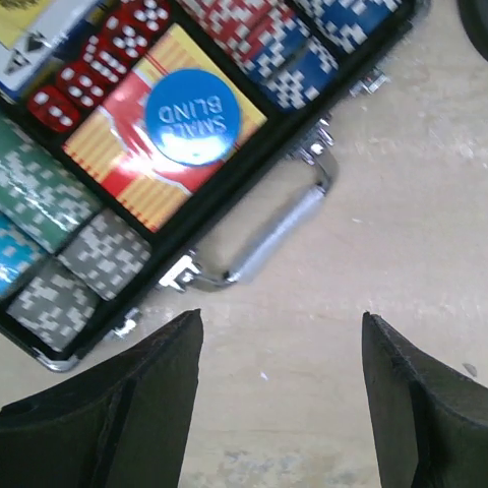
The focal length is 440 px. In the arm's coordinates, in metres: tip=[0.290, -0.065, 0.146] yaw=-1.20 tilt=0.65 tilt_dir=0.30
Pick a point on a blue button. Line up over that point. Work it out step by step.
Blue button: at (191, 109)
Going straight down, the gripper lands at: (278, 247)
Offset right in the image ≈ -0.046 m
Offset up in the image ≈ 0.079 m
Image right, in the arm's axes = (cos(yaw), sin(yaw)) = (cos(-1.20), sin(-1.20)) = (0.362, -0.932)
Image up, in the arm's axes = (-sin(yaw), cos(yaw)) = (0.932, 0.362)
Move = offset right × image right + offset up × image up = -0.046 × (0.362, -0.932) + 0.079 × (0.932, 0.362) = (0.057, 0.071) m
New position = tip + move = (0.290, -0.065) + (0.057, 0.071) = (0.347, 0.006) m
Length of the move = √(0.057² + 0.071²) = 0.091 m
Lined up to begin with (within 0.02 m)? 0.091 ≥ 0.02, so no
